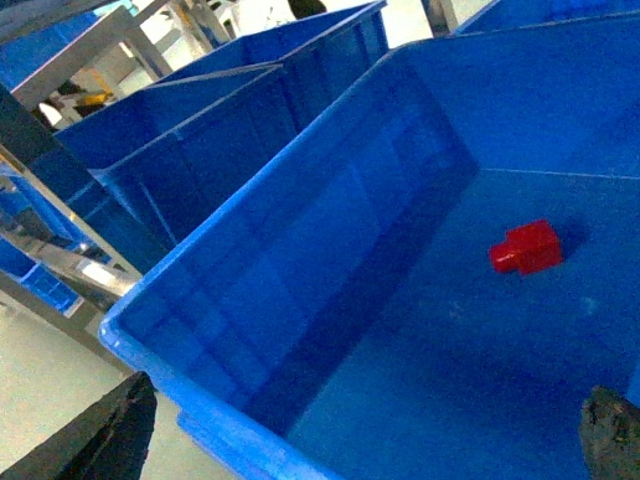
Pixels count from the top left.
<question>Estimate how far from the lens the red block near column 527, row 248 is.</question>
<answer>16.9 inches</answer>
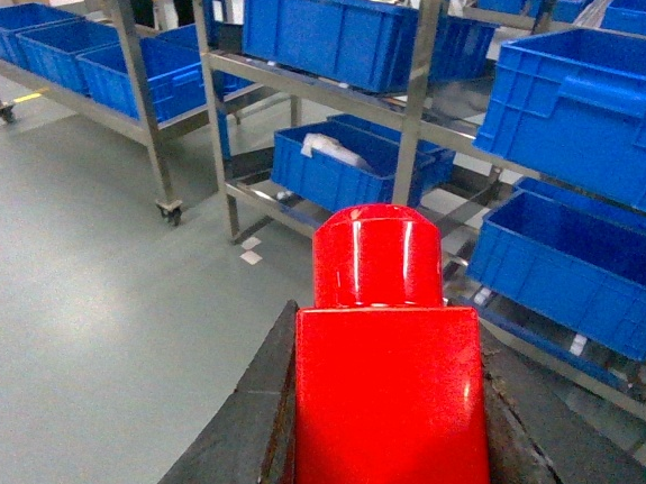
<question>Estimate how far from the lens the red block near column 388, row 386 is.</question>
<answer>2.9 inches</answer>
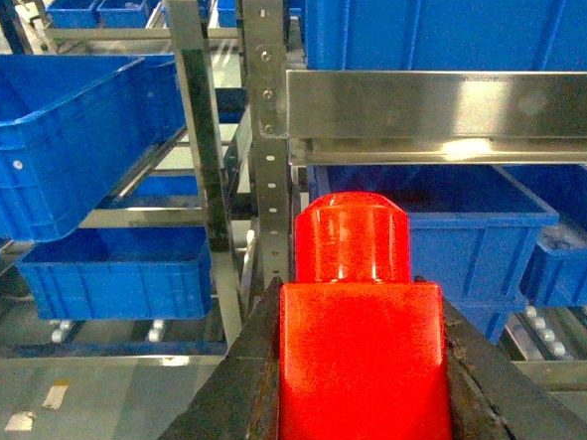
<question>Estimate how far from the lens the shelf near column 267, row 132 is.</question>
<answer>23.0 inches</answer>
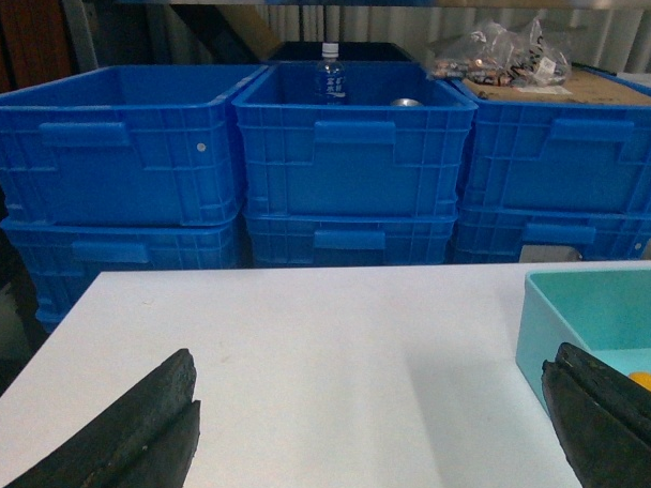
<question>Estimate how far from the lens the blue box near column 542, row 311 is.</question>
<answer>14.5 inches</answer>
